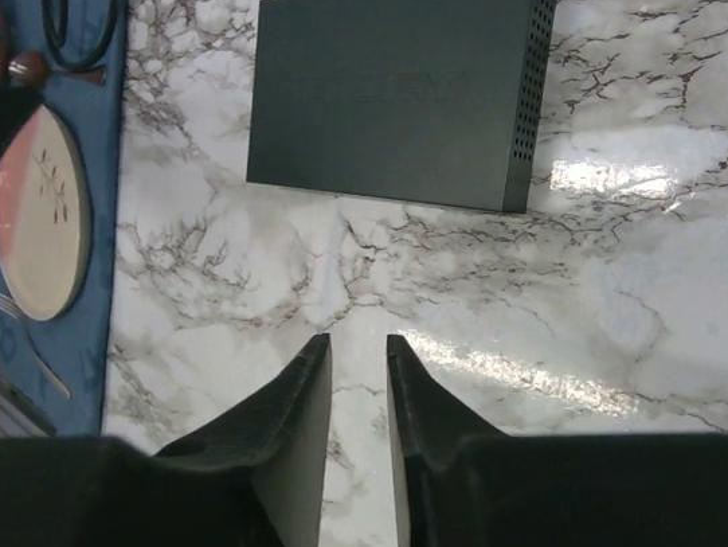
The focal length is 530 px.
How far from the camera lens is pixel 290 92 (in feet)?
0.907

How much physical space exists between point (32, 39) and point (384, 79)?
0.439 meters

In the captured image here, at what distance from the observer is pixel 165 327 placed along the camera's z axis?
411 millimetres

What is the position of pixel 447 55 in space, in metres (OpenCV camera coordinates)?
(0.035, -0.091, 0.219)

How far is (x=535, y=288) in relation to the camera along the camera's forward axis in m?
0.227

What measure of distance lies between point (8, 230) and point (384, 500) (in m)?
0.506

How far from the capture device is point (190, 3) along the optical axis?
0.368 metres

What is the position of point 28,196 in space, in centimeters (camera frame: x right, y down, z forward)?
(-33.3, -7.6, 53.0)

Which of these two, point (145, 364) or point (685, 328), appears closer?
point (685, 328)

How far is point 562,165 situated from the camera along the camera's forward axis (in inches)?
8.55

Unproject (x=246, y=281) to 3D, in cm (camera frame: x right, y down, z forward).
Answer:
(-7.7, 0.5, 34.8)

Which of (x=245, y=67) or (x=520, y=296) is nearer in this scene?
(x=520, y=296)

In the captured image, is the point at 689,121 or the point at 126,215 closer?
the point at 689,121

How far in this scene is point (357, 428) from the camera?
0.967ft

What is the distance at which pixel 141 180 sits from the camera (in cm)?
41.9

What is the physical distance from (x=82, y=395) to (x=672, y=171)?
19.42 inches

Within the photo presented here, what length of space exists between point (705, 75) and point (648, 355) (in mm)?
105

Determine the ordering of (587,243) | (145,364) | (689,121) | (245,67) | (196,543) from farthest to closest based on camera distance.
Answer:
(145,364) > (245,67) > (587,243) > (689,121) > (196,543)

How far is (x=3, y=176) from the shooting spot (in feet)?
1.852

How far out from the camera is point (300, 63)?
0.271 meters

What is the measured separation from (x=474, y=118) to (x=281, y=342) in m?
0.184

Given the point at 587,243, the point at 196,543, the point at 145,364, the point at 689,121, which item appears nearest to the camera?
the point at 196,543

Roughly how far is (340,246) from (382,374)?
0.074 m
